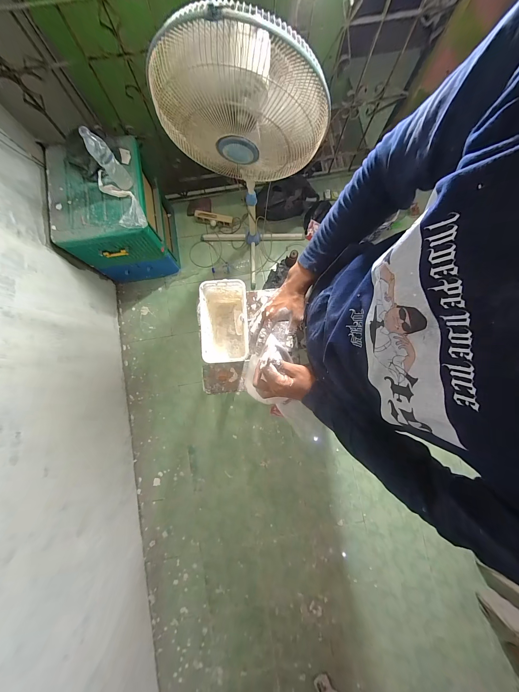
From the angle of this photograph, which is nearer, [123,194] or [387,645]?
[123,194]

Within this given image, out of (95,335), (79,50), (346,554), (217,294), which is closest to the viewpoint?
(217,294)

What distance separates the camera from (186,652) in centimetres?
127.7

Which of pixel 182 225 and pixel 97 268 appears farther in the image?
pixel 182 225

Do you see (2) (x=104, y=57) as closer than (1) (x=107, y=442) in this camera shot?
Yes

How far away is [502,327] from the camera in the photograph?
163 millimetres

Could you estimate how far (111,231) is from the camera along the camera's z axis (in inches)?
37.81

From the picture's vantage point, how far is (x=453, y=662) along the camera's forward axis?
122.0 cm

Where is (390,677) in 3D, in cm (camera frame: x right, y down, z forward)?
(72.0, 182.1, 130.3)

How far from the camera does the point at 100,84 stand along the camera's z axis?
0.844 m

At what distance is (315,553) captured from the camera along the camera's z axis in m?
1.291

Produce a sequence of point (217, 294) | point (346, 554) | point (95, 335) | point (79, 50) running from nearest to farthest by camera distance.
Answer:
point (217, 294) → point (79, 50) → point (95, 335) → point (346, 554)

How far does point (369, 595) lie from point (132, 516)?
4.364 ft

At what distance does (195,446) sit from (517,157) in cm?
149.2

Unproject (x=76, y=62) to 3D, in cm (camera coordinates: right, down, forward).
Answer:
(-60.0, -92.7, 77.6)

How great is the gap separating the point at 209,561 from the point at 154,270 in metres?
1.655

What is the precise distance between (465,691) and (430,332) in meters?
2.211

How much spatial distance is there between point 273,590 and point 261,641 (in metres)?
0.267

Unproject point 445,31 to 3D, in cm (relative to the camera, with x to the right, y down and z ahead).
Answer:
(70.1, -118.8, 89.5)

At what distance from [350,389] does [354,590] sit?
1.567 metres

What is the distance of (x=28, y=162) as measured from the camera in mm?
912

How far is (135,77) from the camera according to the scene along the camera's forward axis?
32.96 inches

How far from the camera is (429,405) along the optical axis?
0.234 meters
